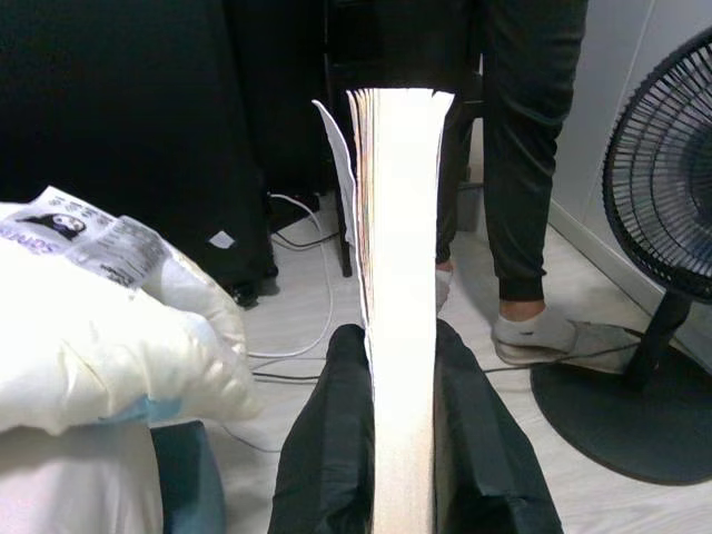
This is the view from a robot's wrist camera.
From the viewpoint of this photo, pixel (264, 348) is 904 mm away.
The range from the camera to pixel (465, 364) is 82 mm.
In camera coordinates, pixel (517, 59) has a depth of 664 mm.
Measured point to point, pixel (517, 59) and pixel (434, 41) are 125 mm apart.
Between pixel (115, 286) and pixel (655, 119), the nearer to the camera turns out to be pixel (115, 286).
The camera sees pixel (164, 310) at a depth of 294 mm.
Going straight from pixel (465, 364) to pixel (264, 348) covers 862 mm.
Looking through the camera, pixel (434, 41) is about 672 mm away.
